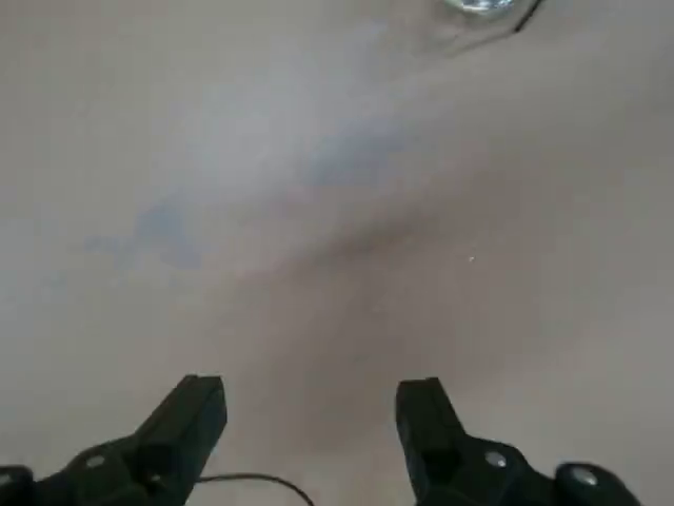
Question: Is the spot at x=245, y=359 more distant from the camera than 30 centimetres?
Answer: Yes.

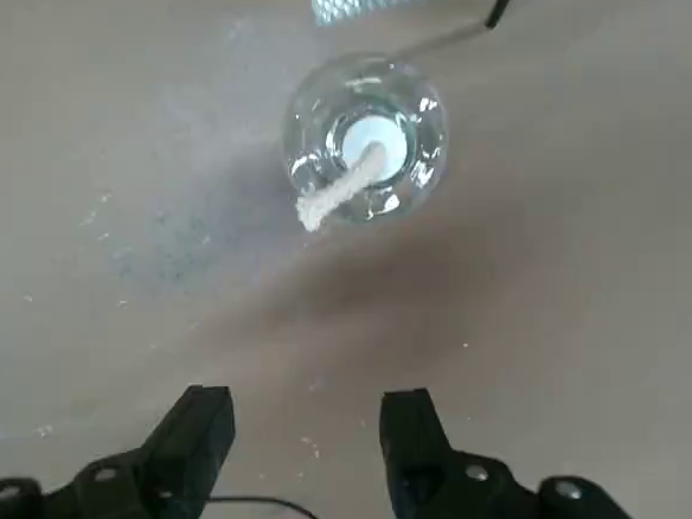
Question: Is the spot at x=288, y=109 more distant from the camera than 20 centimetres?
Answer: Yes.

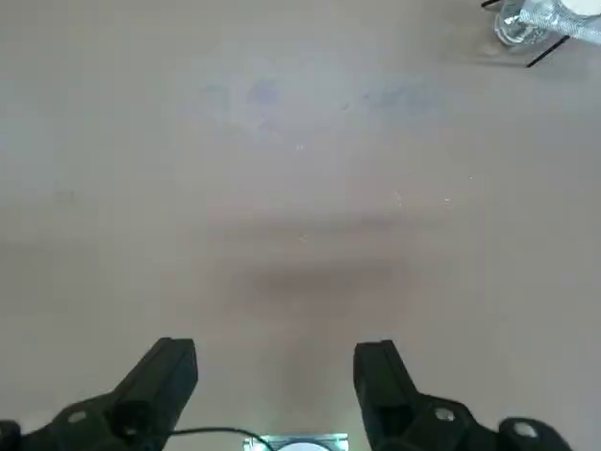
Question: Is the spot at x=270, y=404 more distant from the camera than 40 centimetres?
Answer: Yes.

